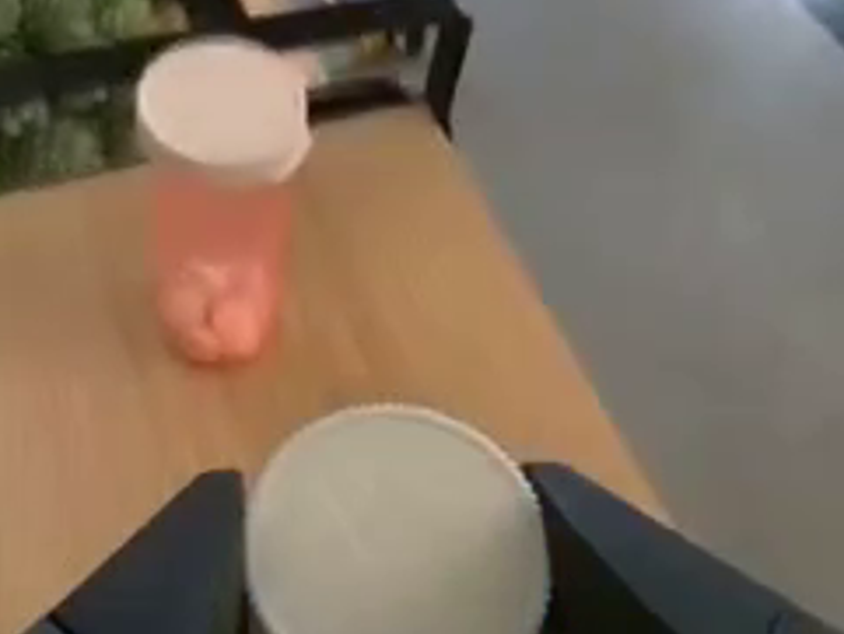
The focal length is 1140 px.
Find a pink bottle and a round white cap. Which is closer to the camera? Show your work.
Pink bottle: at (218, 89), depth: about 18.0 cm
Round white cap: at (397, 562), depth: about 9.2 cm
Comparison: 9.2 < 18.0
Closer to the camera: round white cap
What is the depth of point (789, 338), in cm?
150.6
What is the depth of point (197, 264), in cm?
20.3
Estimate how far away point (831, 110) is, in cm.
176.8
